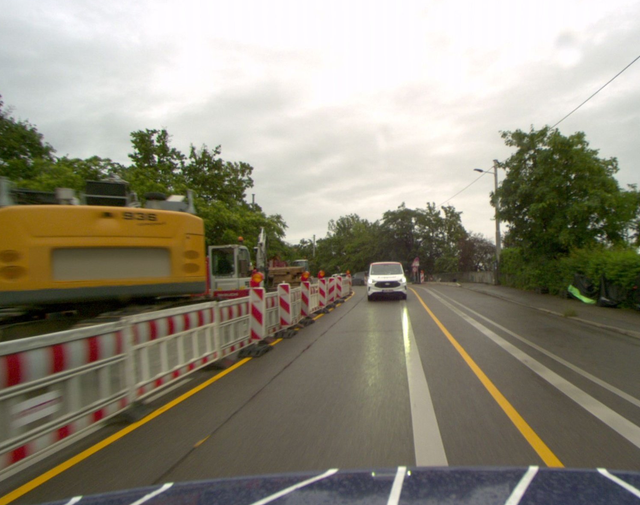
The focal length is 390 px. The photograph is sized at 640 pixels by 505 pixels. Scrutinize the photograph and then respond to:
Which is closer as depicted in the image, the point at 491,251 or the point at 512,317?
the point at 512,317

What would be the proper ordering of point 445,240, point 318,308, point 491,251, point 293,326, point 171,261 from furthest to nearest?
1. point 445,240
2. point 491,251
3. point 318,308
4. point 293,326
5. point 171,261

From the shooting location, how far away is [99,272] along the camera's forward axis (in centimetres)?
705

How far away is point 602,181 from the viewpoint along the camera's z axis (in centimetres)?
1590

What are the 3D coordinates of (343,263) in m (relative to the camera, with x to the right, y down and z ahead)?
(4.43, 1.74, 63.40)

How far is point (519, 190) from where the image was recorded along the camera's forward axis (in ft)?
56.8

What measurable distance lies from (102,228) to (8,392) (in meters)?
4.00

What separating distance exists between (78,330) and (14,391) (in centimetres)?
329

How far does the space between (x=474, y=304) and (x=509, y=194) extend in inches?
229

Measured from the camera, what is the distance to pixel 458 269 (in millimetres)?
40826

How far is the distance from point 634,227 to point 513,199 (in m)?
5.53

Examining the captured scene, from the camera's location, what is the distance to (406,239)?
56.0m

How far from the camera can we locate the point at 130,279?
7.26 m

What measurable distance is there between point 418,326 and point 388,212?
4303 centimetres

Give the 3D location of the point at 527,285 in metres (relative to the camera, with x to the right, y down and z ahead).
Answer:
(11.74, 1.84, 19.94)

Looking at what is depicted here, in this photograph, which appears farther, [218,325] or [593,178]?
[593,178]

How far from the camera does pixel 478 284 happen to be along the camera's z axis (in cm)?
2901

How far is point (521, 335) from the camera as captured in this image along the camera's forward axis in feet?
28.1

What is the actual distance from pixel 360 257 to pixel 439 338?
4906 cm

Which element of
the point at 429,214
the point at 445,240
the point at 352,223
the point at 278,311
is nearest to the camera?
the point at 278,311

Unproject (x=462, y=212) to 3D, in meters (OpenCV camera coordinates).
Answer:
(18.88, -5.25, 48.48)

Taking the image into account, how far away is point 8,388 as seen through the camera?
11.8 ft
